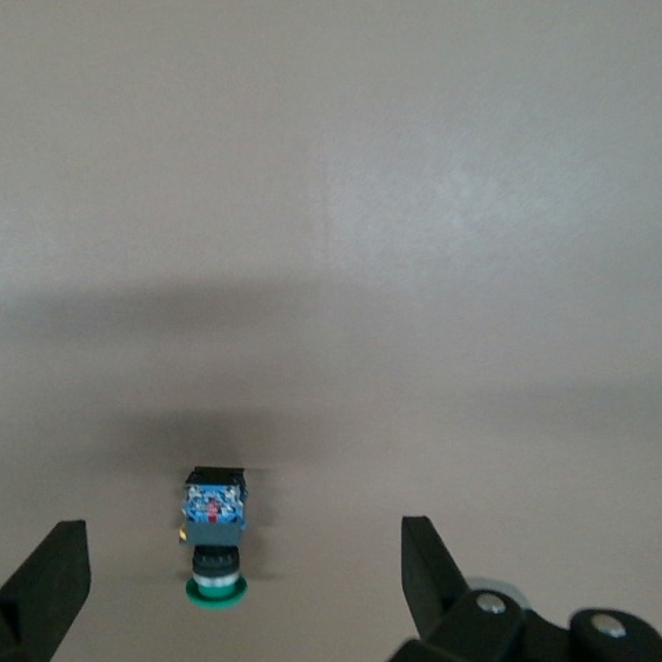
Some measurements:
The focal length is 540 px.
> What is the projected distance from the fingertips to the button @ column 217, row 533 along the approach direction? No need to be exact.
about 0.14 m
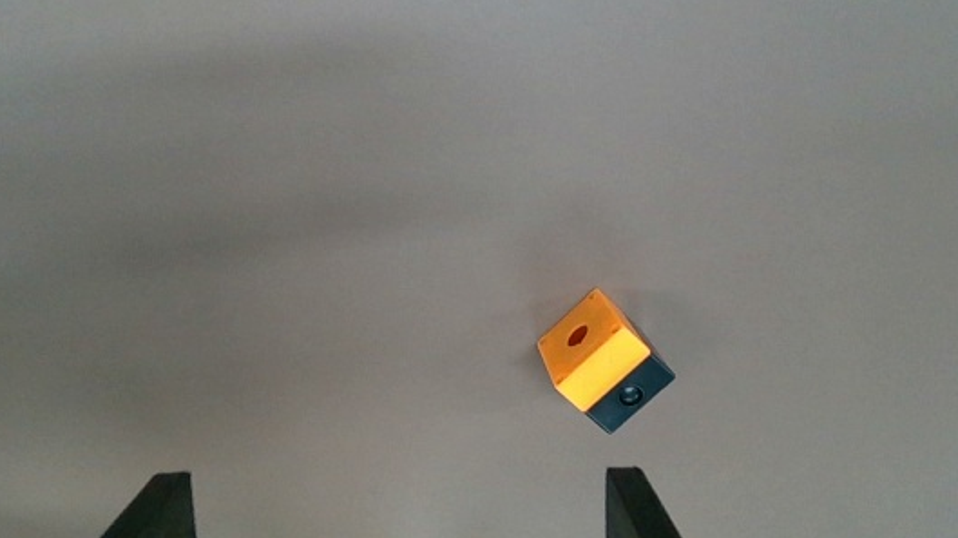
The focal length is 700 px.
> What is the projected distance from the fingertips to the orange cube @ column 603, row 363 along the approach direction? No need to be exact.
about 0.36 m
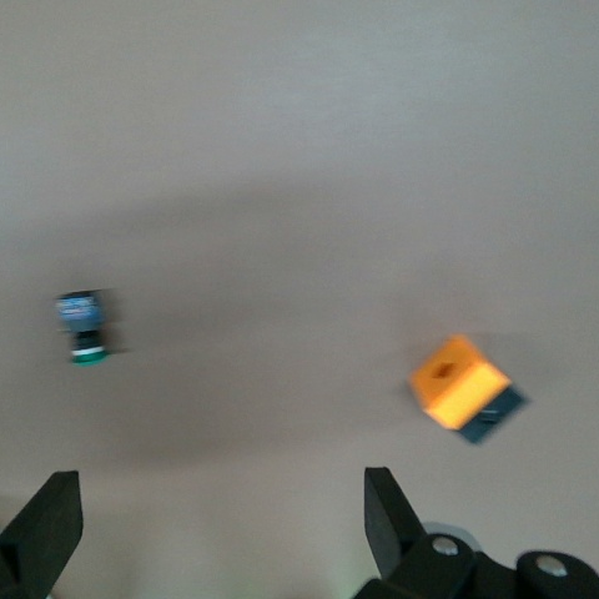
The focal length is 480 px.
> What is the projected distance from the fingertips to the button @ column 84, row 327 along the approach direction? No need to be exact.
about 0.35 m
